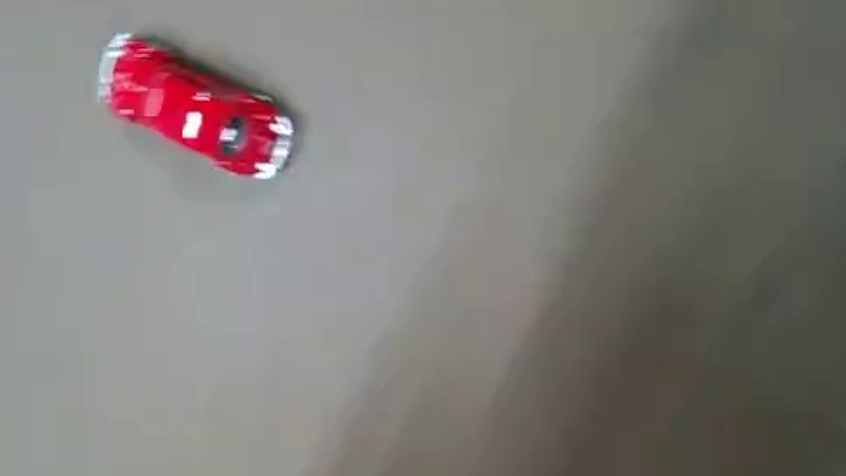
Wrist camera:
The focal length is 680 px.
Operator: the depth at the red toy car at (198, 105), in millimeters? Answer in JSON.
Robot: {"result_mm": 374}
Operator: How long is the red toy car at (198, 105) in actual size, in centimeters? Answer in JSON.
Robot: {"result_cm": 12.9}
